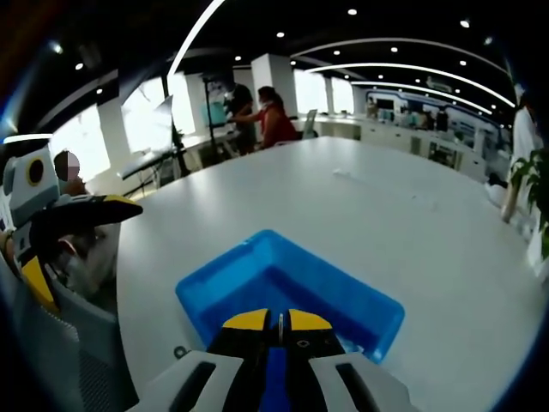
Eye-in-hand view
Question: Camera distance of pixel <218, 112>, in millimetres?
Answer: It's about 1551mm away.

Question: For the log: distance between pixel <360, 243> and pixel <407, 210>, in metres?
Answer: Just about 0.157m.

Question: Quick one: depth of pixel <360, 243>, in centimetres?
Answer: About 24.4cm.

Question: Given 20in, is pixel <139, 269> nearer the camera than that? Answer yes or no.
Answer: yes

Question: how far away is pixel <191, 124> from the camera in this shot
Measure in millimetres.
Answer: The depth is 3274mm.

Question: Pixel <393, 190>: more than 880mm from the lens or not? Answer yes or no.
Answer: no

